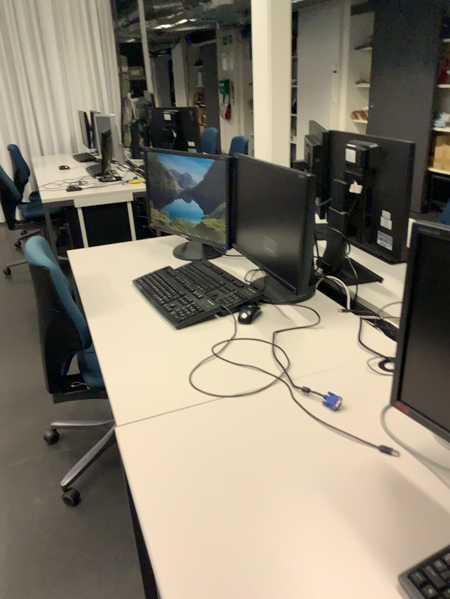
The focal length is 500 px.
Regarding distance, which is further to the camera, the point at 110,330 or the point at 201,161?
the point at 201,161

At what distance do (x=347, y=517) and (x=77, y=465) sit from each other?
1.42m

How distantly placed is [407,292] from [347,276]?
998 mm

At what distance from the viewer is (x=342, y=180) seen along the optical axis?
5.89ft

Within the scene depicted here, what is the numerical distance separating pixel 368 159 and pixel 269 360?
830 millimetres

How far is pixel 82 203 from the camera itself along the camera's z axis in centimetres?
351

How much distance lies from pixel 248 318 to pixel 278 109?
226cm

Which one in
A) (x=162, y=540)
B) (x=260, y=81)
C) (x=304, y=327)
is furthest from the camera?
(x=260, y=81)

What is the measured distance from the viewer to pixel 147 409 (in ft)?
3.83

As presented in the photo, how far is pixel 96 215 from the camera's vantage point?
3.71m

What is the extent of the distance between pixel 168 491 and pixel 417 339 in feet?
1.75

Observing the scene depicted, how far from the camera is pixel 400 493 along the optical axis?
0.91m

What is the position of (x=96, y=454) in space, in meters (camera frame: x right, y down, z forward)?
(-0.52, 0.66, 2.04)

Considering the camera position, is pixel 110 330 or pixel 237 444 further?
pixel 110 330

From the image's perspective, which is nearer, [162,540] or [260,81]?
[162,540]

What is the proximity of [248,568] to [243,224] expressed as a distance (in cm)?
126

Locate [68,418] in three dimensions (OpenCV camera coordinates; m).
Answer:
(-0.71, 0.57, 2.25)

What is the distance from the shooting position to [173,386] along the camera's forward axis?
1.25 m

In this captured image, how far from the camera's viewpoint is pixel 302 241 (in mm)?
1428

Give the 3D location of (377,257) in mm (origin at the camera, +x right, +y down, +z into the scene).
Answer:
(596, -138, 1930)

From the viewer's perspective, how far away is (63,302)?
1.67m

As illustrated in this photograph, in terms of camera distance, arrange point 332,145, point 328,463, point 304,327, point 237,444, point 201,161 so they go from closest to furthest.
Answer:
point 328,463 < point 237,444 < point 304,327 < point 332,145 < point 201,161

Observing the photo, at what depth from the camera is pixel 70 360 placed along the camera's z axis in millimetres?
1893
